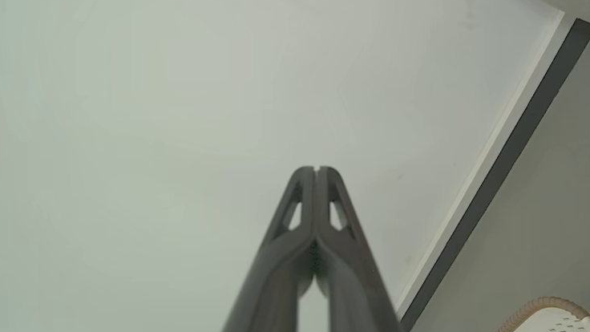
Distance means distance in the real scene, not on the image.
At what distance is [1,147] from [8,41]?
7.19 inches

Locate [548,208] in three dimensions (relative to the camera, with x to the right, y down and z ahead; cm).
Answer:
(41.0, 6.8, 60.6)

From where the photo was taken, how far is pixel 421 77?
1.979 feet

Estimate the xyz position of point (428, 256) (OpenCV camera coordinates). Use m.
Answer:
(0.279, 0.189, 0.813)

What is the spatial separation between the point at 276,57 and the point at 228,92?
3.64 inches

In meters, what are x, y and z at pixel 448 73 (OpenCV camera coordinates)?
(0.242, -0.147, 0.602)

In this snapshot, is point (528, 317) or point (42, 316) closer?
point (528, 317)

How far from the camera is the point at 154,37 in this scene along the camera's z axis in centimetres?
55.5

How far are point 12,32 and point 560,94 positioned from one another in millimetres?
835

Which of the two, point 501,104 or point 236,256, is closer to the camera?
point 501,104

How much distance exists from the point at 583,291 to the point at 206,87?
2.037ft

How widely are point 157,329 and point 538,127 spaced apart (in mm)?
887

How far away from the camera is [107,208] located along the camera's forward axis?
71.4cm

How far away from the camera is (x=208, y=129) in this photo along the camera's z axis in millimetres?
636

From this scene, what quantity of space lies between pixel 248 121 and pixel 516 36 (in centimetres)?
44.0

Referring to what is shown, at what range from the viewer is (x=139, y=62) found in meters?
0.574

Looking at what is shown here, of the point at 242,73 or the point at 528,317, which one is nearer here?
the point at 528,317

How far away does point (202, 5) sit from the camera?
1.751 ft

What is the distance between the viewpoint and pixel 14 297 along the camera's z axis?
2.714 feet

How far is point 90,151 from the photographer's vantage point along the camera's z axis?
65.1cm

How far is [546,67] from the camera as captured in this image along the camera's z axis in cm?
59.1

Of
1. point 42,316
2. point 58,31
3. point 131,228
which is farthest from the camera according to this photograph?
point 42,316

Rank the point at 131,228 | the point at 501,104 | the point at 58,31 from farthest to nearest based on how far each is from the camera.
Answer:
the point at 131,228 → the point at 501,104 → the point at 58,31
